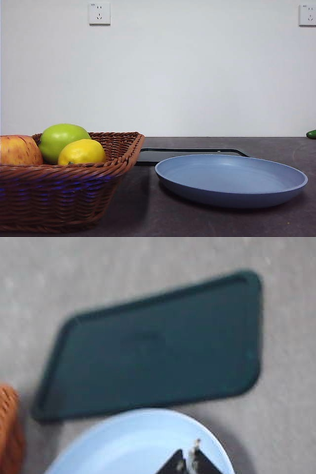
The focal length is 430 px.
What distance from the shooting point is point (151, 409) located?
39.3 centimetres

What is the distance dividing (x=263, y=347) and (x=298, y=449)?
0.112 m

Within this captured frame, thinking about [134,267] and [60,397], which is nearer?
[60,397]

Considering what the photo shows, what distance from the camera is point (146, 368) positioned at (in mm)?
454

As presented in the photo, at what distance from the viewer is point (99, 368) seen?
489 mm

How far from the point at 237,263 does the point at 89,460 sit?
27.0 cm

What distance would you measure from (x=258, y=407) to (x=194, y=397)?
0.062 m

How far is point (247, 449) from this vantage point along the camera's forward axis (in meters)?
0.353

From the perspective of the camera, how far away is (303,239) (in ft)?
1.525

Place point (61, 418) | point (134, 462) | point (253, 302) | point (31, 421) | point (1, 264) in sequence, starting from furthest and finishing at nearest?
point (1, 264)
point (31, 421)
point (61, 418)
point (253, 302)
point (134, 462)

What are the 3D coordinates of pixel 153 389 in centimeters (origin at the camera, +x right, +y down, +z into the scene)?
(-0.4, 3.5, 43.3)

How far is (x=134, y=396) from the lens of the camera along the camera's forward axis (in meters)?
0.441

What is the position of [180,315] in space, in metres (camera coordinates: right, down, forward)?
(0.025, -0.044, 0.476)

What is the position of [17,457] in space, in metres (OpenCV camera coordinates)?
(-0.145, 0.106, 0.452)

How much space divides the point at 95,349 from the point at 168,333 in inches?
3.84

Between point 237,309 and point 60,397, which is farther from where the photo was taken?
point 60,397

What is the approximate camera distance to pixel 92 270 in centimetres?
62.8

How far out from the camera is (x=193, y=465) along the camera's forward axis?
114 millimetres

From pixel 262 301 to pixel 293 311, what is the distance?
3.8 centimetres

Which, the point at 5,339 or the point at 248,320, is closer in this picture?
the point at 248,320

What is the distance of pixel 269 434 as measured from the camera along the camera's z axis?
35.1cm

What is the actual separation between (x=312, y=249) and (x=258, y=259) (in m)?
0.059

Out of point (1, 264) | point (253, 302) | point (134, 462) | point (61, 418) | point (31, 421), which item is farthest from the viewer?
point (1, 264)
